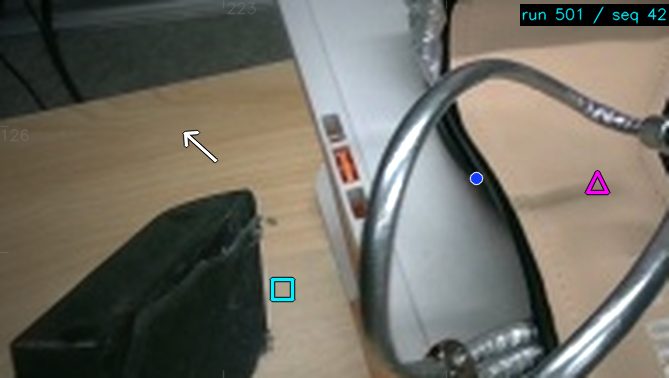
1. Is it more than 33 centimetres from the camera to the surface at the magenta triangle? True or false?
false
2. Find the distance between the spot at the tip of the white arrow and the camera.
~43.8 centimetres
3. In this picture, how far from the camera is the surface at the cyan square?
~38.9 centimetres
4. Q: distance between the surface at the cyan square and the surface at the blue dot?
~19.6 centimetres
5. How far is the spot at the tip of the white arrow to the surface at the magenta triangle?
~29.5 centimetres
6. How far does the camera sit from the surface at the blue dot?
~21.2 centimetres
